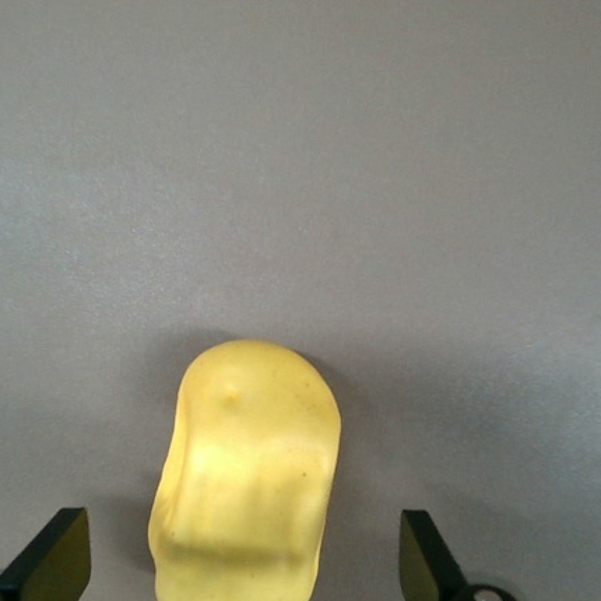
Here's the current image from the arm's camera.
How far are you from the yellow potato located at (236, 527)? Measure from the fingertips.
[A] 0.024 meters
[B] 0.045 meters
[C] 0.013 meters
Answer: [A] 0.024 meters
